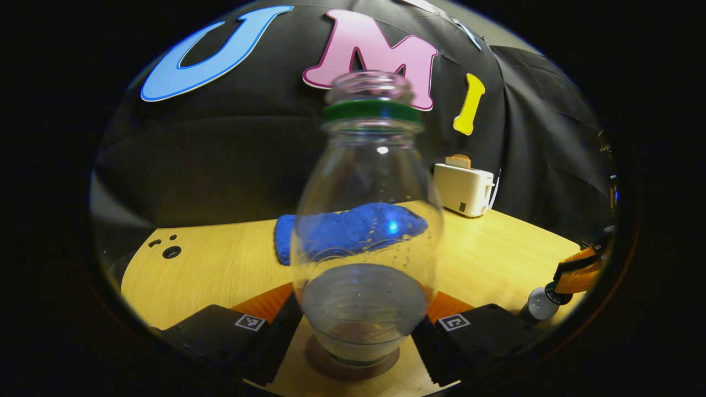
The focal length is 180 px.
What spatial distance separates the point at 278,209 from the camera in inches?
14.37

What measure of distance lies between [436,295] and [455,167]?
51.7cm

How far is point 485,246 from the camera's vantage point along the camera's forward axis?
30.4 cm

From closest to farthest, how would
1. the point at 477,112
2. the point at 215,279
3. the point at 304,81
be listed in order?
1. the point at 215,279
2. the point at 304,81
3. the point at 477,112

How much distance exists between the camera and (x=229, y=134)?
267 millimetres

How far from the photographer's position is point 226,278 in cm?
17.9

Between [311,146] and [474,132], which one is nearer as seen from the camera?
[311,146]

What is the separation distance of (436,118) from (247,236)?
0.631 m

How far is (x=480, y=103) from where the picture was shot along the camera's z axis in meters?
0.452

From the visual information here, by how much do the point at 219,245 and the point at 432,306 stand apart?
33.6 cm

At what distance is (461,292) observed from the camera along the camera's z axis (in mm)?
186

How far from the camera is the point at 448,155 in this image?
543mm

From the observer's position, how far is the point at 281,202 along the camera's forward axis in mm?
360

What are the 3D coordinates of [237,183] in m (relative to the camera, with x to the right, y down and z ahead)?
(-0.237, -0.043, 0.308)

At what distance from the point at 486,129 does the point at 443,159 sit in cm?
27.3

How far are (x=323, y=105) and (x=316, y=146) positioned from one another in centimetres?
10.2

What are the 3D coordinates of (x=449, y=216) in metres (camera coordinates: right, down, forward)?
(0.291, 0.052, 0.474)

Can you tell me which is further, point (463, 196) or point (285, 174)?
point (463, 196)

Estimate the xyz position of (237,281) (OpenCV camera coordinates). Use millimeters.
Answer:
(-157, 124, 180)

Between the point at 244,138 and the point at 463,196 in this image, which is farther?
the point at 463,196

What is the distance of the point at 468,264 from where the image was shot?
25.1 cm

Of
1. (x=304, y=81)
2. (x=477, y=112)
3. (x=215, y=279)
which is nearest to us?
(x=215, y=279)

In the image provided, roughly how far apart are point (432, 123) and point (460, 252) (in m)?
0.431
